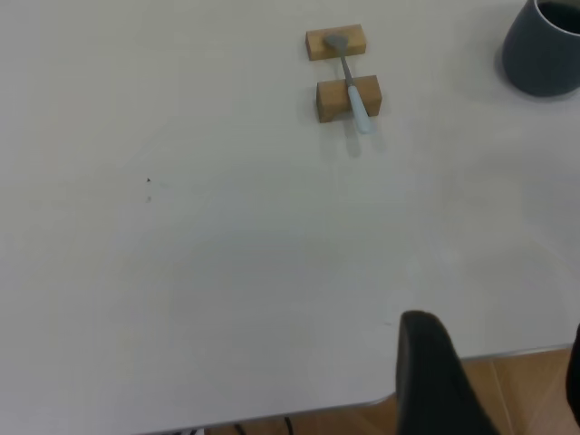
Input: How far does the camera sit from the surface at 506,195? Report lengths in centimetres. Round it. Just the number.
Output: 53
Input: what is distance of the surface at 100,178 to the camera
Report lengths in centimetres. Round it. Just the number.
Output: 54
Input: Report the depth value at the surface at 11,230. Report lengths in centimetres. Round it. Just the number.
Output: 51
